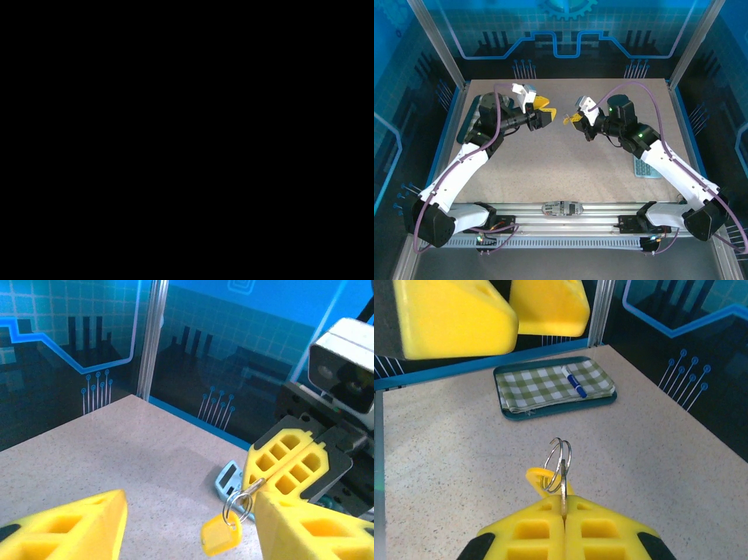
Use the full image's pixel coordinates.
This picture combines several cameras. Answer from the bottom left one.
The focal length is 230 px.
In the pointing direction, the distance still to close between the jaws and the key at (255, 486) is 4.7 cm.
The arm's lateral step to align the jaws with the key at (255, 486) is 4.3 cm to the right.
